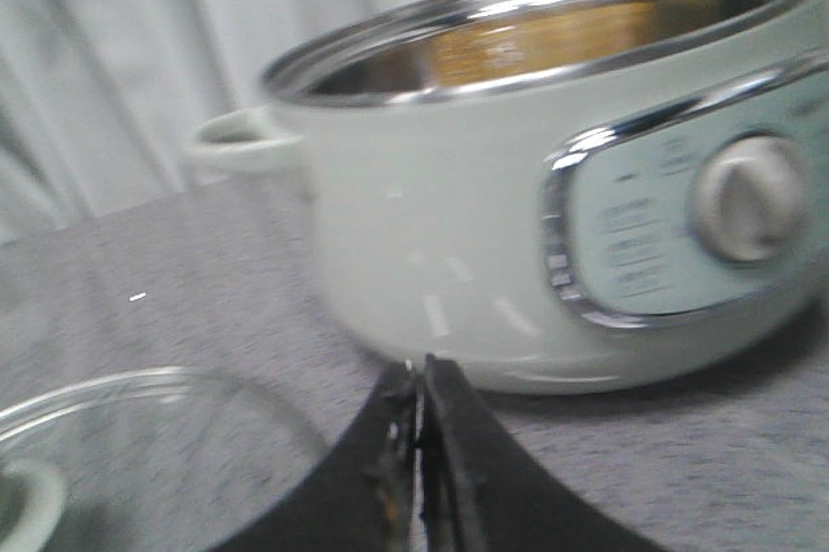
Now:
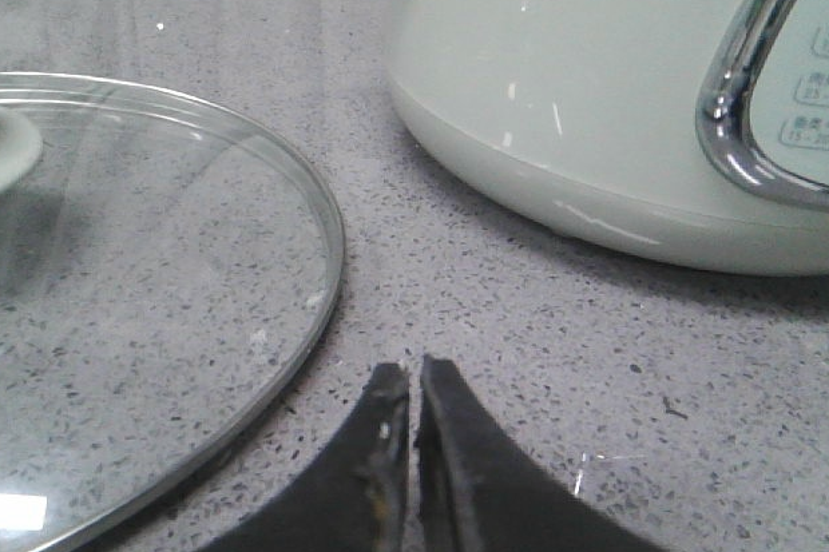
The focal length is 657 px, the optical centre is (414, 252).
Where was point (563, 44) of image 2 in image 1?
[435, 267]
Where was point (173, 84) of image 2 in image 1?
[162, 354]
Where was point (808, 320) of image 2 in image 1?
[739, 397]
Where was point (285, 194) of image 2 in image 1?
[273, 434]
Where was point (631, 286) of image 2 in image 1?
[581, 419]
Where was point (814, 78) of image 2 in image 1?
[616, 246]
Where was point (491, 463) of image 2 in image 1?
on the gripper
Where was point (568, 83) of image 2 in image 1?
[452, 292]
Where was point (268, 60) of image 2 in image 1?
[237, 296]
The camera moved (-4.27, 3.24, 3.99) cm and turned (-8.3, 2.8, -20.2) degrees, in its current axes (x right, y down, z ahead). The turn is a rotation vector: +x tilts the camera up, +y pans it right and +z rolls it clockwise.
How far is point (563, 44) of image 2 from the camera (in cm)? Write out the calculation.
In image 1: (435, 267)
Lens distortion: small
Without the rotation = (435, 267) rotated by (8.3, -2.8, 20.2) degrees = (414, 174)
Shift in x = 414 - 563 = -149 px
Pixels from centre = 414 - 414 = 0 px
Depth = (focal length · move right - pixels from centre · move ahead) / shift = (657 · (-4.27) - 0 · 3.99) / (-149) = (-2805.39 - 0) / (-149) = -2805.39 / (-149) = 18.8 cm
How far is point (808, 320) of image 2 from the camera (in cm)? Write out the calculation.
In image 1: (739, 397)
Lens distortion: small
Without the rotation = (739, 397) rotated by (8.3, -2.8, 20.2) degrees = (641, 391)
Shift in x = 641 - 808 = -167 px
Pixels from centre = 641 - 414 = 227 px
Depth = (focal length · move right - pixels from centre · move ahead) / shift = (657 · (-4.27) - 227 · 3.99) / (-167) = (-2805.39 - 905.73) / (-167) = -3711.12 / (-167) = 22.2 cm
